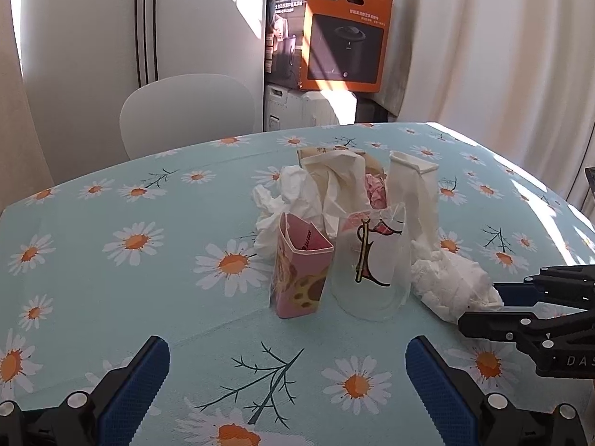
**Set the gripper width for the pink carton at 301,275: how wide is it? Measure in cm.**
approx. 3.2 cm

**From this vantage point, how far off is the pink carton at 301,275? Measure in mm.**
approx. 166 mm

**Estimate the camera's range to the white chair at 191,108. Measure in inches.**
approx. 28.2 in

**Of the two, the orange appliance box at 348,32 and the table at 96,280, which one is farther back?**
the orange appliance box

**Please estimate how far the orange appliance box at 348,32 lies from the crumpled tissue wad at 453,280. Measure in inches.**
approx. 44.1 in

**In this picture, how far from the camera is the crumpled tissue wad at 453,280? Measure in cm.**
approx. 17.7 cm

